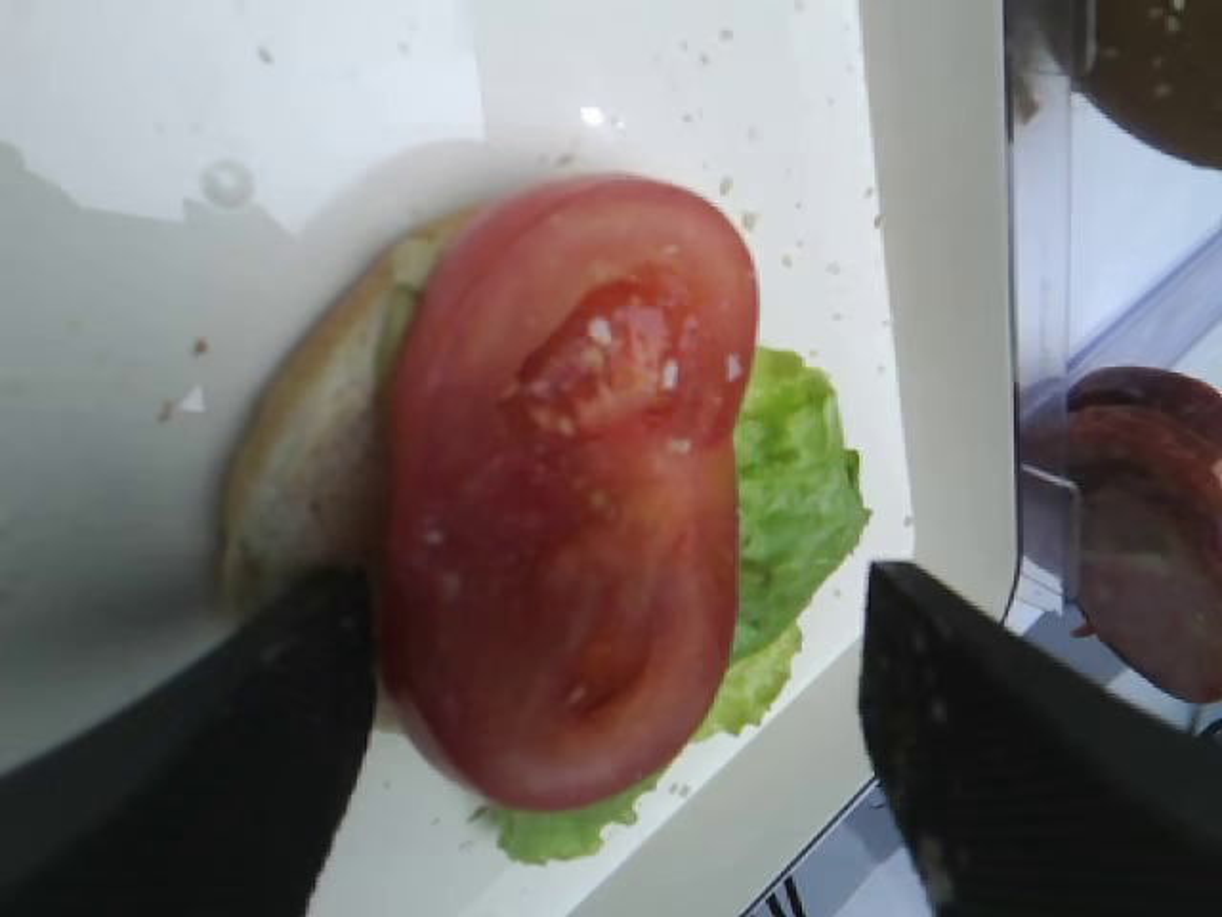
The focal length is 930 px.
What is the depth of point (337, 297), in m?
0.129
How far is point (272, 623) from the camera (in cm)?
9.9
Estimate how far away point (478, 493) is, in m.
0.121
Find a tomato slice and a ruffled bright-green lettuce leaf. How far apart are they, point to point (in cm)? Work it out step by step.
Tomato slice: at (575, 488), depth ≈ 13.2 cm
Ruffled bright-green lettuce leaf: at (793, 488), depth ≈ 16.8 cm
Gap in the image plane ≈ 3.8 cm
Depth gap = 16.8 − 13.2 = 3.6 cm
Distance = √(gap in the image plane² + depth gap²) = √(3.8² + 3.6²) = 5.2 cm
